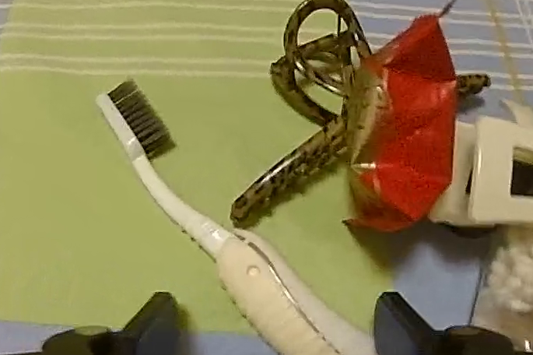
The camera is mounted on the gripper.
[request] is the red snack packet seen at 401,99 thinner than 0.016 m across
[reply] No
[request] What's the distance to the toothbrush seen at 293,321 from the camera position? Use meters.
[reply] Around 0.17 m
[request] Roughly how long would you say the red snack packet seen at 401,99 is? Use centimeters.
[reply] Around 5 cm
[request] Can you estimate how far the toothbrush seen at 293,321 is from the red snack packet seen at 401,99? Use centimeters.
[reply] Around 7 cm
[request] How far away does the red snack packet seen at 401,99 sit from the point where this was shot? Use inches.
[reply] Around 6 in
